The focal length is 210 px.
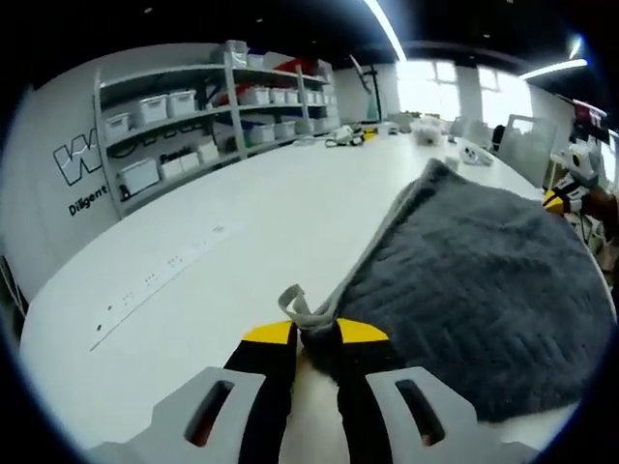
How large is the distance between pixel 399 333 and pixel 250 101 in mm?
2986

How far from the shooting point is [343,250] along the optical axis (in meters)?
0.20

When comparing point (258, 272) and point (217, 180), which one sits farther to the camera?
point (217, 180)

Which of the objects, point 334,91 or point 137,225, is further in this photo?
point 334,91

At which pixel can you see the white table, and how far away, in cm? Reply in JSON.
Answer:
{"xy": [193, 251], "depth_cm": 23.7}

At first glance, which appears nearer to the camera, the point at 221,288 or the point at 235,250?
the point at 221,288

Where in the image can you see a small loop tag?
[293, 302]

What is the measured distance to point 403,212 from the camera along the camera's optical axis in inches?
9.04

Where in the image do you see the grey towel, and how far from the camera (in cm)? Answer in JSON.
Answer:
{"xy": [474, 290], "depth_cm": 11.7}

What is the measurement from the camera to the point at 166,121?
4.193 feet

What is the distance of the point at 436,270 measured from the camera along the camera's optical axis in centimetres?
14.5

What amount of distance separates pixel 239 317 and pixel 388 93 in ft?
19.63

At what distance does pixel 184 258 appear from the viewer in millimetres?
226

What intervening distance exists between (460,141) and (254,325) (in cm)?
142.4

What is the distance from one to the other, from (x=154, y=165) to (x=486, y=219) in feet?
7.59

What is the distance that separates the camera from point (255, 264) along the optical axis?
200 mm

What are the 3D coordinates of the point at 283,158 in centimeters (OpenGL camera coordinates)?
(-11.8, 29.3, -78.5)

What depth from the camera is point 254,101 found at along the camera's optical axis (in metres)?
2.27

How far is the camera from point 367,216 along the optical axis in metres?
0.26

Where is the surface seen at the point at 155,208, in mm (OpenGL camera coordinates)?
(-502, 72, -508)
